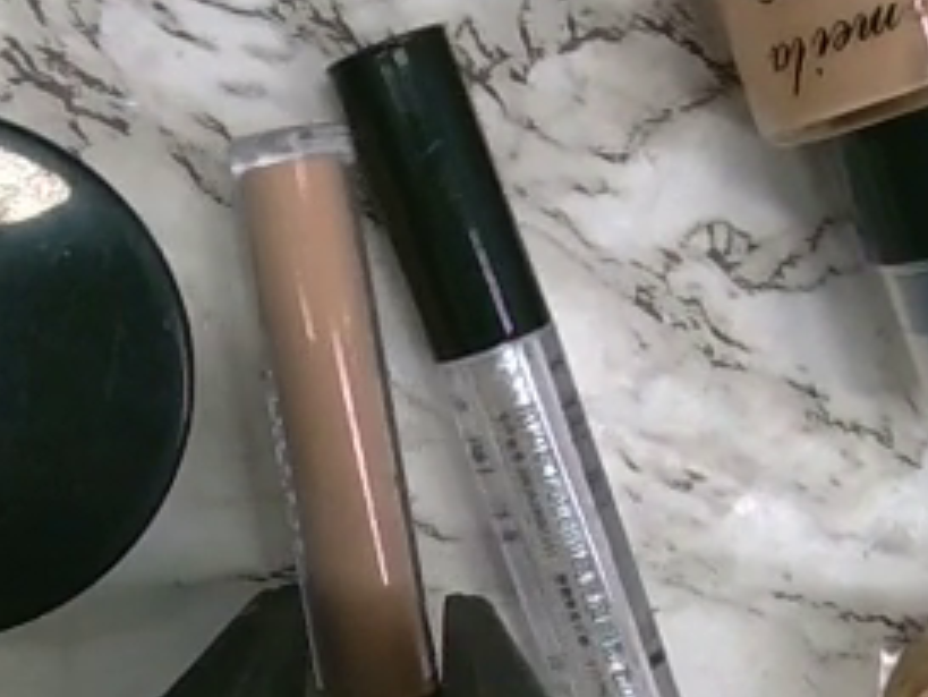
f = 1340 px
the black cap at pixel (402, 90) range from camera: 138mm
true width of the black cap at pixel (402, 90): 13mm
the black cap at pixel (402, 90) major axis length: 34mm
